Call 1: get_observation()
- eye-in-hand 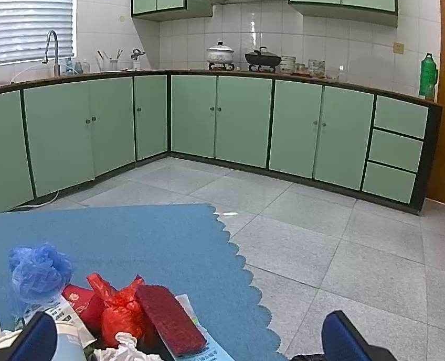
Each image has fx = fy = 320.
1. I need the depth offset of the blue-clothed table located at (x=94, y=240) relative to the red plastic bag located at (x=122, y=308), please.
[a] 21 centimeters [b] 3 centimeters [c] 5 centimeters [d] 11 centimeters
a
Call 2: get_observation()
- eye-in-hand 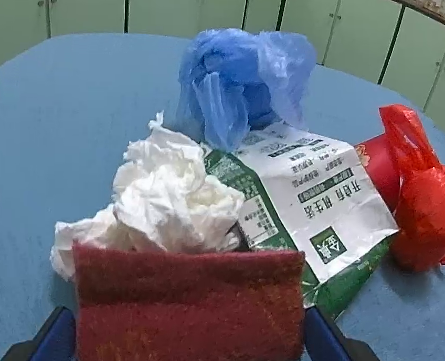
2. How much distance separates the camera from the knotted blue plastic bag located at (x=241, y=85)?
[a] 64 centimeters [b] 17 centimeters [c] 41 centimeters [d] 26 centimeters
b
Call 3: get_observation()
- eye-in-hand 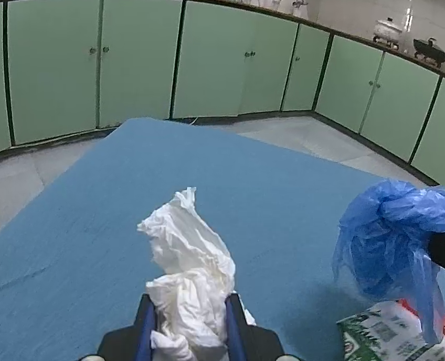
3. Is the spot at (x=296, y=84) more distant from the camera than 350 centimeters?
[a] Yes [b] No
b
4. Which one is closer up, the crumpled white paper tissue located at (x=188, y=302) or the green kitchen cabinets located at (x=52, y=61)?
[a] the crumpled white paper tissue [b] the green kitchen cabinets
a
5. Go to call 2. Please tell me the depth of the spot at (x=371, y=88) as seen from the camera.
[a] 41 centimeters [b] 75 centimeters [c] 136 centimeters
a
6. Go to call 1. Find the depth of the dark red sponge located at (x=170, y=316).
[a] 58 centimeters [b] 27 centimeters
b
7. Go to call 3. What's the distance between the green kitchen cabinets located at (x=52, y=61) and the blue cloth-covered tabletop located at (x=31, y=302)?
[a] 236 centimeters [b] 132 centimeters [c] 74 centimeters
b
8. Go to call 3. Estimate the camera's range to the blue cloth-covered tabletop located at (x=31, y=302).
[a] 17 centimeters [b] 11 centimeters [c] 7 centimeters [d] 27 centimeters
a
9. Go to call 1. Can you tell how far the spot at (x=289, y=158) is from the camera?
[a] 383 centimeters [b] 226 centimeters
b
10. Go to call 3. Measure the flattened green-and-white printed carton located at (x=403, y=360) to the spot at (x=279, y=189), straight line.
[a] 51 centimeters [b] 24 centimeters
b
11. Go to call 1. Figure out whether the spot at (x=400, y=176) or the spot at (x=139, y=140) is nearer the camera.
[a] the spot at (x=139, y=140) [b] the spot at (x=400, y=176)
b
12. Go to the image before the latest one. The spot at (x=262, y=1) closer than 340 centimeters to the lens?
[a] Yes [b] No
a
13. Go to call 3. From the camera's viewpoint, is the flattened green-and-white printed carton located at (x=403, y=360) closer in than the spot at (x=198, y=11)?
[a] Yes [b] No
a
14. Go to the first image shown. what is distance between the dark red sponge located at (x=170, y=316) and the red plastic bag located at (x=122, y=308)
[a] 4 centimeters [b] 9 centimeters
a
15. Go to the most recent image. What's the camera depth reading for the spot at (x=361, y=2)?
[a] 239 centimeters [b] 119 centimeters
a
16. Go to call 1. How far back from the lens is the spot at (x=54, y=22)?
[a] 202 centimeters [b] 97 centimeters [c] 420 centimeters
a
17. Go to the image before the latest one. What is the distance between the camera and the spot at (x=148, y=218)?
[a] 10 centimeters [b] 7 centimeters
a
